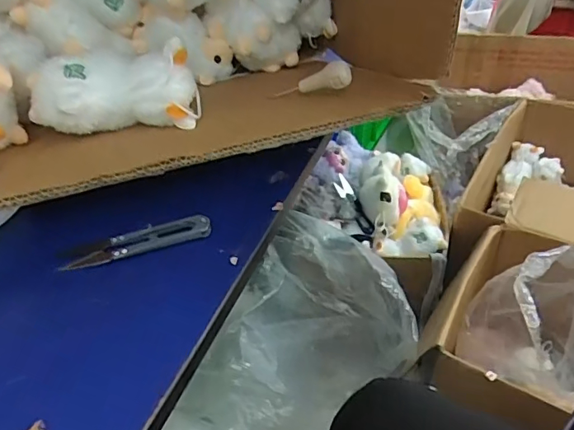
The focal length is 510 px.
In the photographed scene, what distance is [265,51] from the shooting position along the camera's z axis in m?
0.53

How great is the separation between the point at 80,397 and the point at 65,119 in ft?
0.66

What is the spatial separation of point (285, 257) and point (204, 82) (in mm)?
328

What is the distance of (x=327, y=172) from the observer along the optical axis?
92.2 centimetres

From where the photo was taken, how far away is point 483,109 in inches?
43.90

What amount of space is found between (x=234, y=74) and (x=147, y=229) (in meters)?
0.27

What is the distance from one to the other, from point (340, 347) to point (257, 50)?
1.608ft

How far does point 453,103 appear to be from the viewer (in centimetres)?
108.9

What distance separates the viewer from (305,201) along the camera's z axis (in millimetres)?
824

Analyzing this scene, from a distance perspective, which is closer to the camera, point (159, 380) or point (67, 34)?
point (159, 380)

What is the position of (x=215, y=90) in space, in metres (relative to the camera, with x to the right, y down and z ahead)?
(-0.074, -0.129, 0.524)

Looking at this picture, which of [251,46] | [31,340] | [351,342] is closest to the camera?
[31,340]

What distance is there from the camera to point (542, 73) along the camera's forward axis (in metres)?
1.51

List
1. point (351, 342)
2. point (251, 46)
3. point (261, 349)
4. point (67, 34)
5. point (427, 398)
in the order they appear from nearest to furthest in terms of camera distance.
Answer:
1. point (427, 398)
2. point (67, 34)
3. point (251, 46)
4. point (261, 349)
5. point (351, 342)

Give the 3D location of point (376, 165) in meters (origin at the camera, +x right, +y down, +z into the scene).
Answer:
(0.150, -0.084, 0.850)

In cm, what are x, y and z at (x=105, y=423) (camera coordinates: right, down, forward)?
(-12.6, 14.5, 35.2)

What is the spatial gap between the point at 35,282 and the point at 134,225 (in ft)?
0.25

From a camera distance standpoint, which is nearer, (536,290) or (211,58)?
(211,58)

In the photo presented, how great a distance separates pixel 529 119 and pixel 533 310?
2.168ft

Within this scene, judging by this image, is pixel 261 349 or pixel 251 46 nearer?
pixel 251 46

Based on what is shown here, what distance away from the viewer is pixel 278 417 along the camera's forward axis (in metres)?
0.66

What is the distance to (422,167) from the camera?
0.95 meters

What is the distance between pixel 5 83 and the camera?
36.5cm
